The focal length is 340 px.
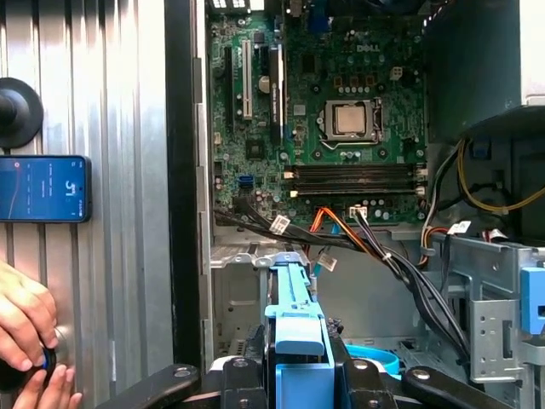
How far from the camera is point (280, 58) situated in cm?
31.6

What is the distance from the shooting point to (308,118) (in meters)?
0.386

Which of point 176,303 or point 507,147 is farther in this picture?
point 507,147

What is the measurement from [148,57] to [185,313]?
32.0 centimetres

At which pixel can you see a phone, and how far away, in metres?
[45, 187], 0.391 metres

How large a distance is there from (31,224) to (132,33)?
0.261 m

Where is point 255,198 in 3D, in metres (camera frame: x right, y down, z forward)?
(-0.019, -0.011, 0.383)

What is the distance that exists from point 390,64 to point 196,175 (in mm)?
280

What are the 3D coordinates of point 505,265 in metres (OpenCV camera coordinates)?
(0.180, 0.044, 0.257)

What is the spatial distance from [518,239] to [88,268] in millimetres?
486

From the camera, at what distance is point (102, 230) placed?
0.404 m

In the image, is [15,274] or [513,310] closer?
[513,310]

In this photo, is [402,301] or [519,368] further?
[402,301]

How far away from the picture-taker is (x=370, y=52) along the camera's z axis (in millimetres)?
384

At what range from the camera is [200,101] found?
0.235 metres

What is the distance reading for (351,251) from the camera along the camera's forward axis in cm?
40.7

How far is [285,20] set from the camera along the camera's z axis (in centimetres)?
38.1

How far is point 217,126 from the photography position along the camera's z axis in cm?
38.5
